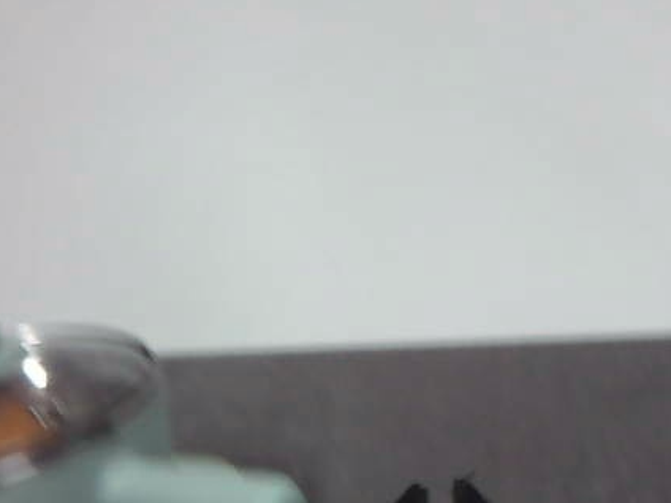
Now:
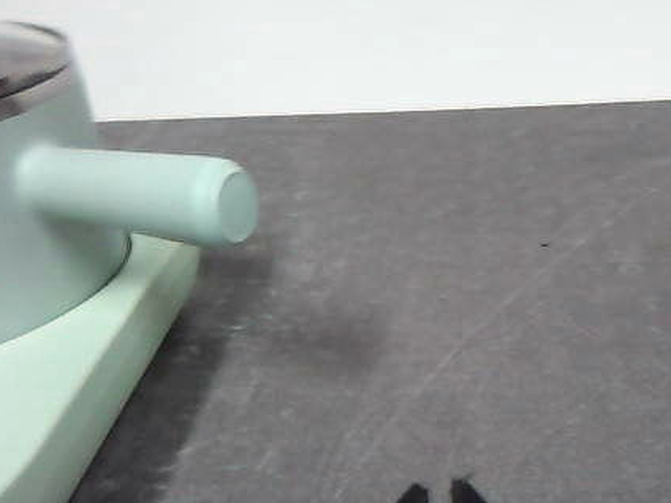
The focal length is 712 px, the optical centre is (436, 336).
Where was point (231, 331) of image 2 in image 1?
out of view
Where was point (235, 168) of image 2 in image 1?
[290, 489]
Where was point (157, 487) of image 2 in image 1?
out of view
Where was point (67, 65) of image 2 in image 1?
[152, 382]
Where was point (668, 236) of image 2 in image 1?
out of view
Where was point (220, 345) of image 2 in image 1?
out of view
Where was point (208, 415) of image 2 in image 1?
out of view
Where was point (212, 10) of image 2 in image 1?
[269, 263]
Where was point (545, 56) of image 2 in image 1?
[564, 300]
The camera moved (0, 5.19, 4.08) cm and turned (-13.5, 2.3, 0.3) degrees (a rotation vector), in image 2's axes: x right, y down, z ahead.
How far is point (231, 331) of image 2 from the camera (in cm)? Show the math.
In image 1: out of view, so can't triangulate
Depth ≈ 38.1 cm
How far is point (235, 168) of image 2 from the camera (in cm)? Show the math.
In image 1: (290, 489)
Lens distortion: small
With the camera's turn undone = (290, 489) rotated by (13.5, -2.3, -0.3) degrees = (264, 320)
Parallax in y = 320 - 168 = 152 px
Pixels from centre = 320 - 336 = -16 px
Depth = (focal length × move down - pixels from centre × move ahead) / parallax = (712 × 5.19 - (-16) × 4.08) / 152 = (3695.28 - (-65.28)) / 152 = 3760.56 / 152 = 24.7 cm
